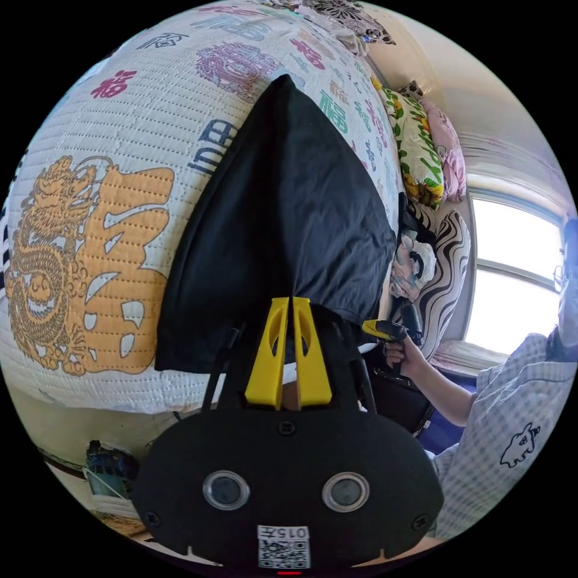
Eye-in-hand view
1. camera to pixel (188, 291) distance pls
Give it in centimeters.
Around 12.6 cm
2. Answer this for the image: pixel (177, 281) closer to the camera than pixel (431, 318)? Reply YES or NO.
YES
3. Is pixel (397, 223) at a shallower depth than pixel (240, 298)? Reply YES or NO.
NO
4. Taking depth into account, what's the distance between pixel (431, 318) and pixel (167, 377) in centimeters?
Around 95.0 cm
5. For this image, determine the depth of pixel (167, 377). Give it in centimeters.
Around 12.2 cm
